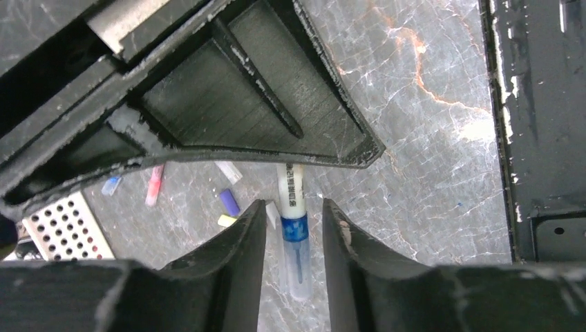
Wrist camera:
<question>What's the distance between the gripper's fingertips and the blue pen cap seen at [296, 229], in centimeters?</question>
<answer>About 2 cm.</answer>
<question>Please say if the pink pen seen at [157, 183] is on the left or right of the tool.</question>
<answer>Left.</answer>
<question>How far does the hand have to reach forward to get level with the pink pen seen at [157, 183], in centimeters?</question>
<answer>About 15 cm.</answer>
